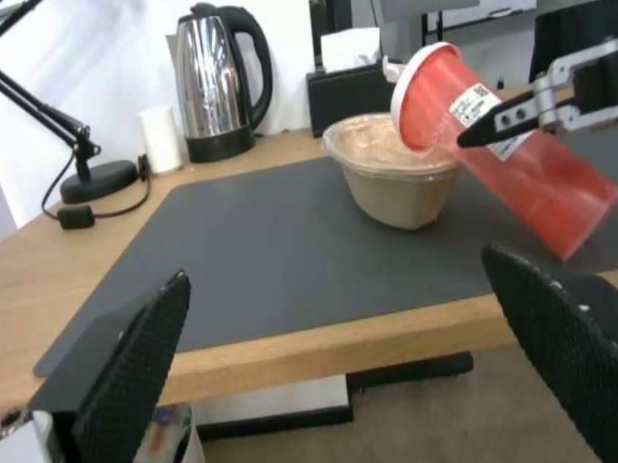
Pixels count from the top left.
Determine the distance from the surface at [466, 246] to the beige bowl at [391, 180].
about 8.1 cm
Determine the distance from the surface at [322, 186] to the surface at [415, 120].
about 19.9 cm
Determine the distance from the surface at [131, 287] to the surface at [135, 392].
about 30.4 cm
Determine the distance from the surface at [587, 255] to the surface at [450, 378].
about 117.6 cm
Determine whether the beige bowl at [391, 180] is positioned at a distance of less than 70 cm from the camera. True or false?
true
